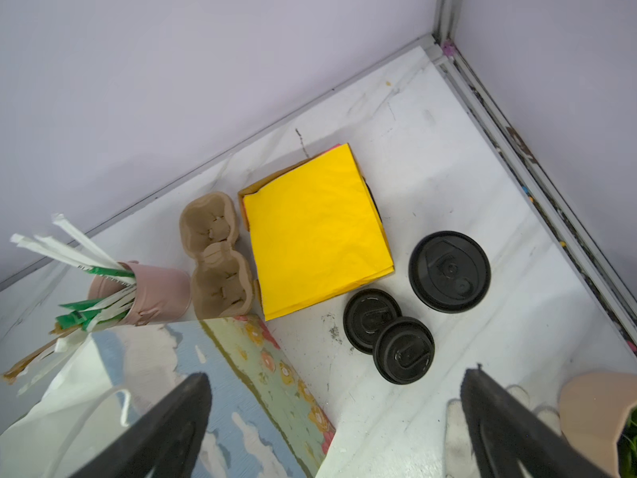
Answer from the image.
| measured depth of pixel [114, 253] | 59.2 cm |
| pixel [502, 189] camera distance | 40.0 cm |
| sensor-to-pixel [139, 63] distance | 37.6 cm |
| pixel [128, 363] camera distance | 23.0 cm |
